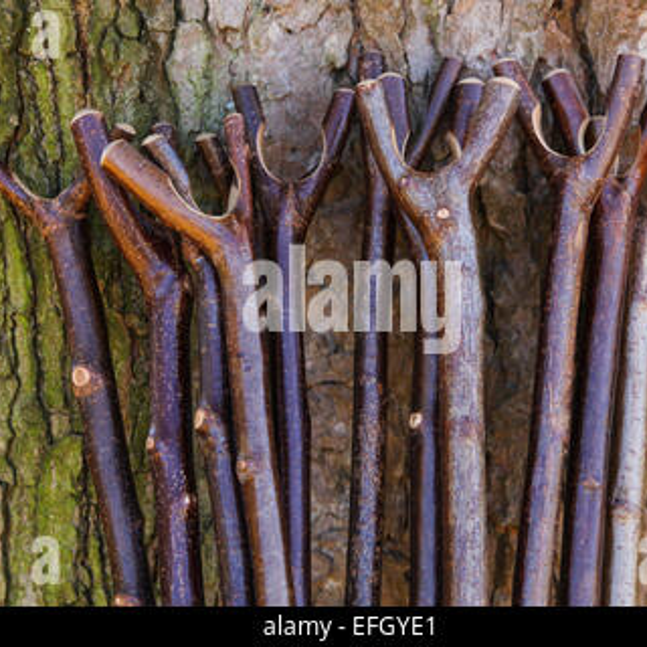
Can I get the width of the reddish brown stick near 371,385? 0.8 inches.
